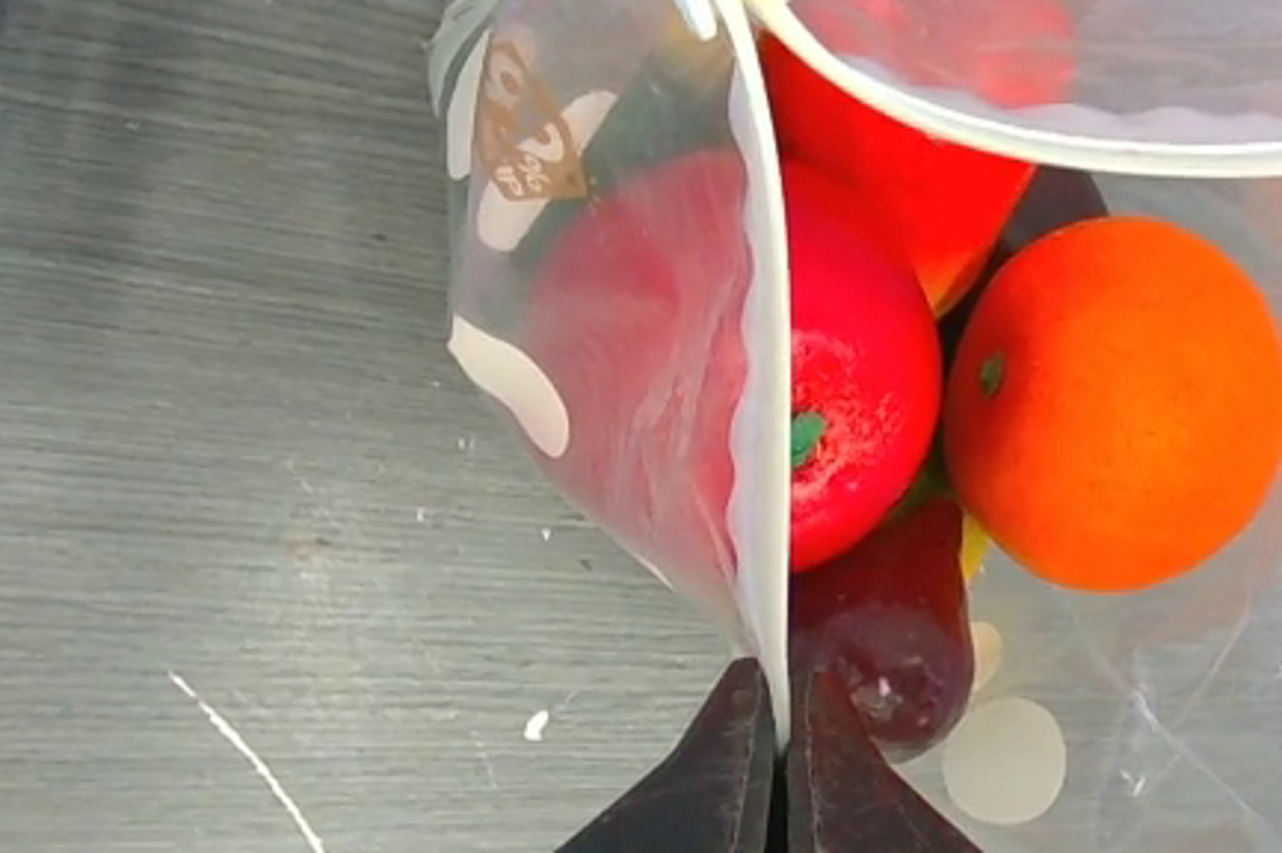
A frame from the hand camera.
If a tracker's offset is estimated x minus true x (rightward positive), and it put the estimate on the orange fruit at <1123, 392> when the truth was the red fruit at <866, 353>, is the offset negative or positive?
positive

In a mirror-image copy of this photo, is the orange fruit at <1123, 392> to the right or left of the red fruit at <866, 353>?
left

